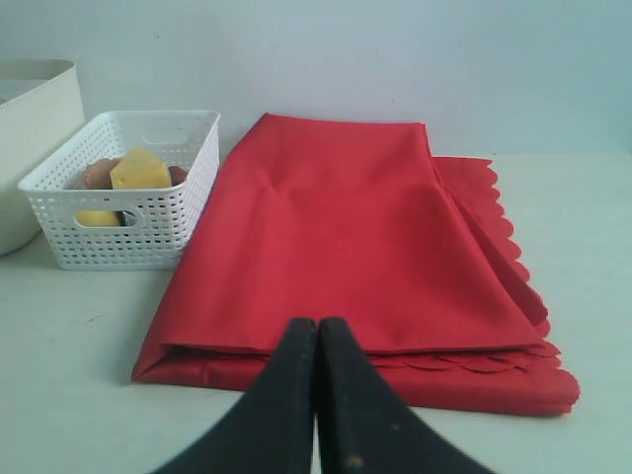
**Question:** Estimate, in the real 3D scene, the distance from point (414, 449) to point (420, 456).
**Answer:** 0.002 m

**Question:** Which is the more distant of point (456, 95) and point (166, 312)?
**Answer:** Point (456, 95)

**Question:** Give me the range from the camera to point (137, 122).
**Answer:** 0.605 m

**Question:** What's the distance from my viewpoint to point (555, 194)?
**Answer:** 0.587 m

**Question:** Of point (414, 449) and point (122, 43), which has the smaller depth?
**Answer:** Point (414, 449)

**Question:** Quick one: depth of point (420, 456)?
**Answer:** 0.064 m

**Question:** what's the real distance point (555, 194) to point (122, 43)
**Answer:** 0.567 m

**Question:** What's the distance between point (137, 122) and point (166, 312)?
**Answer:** 0.319 m

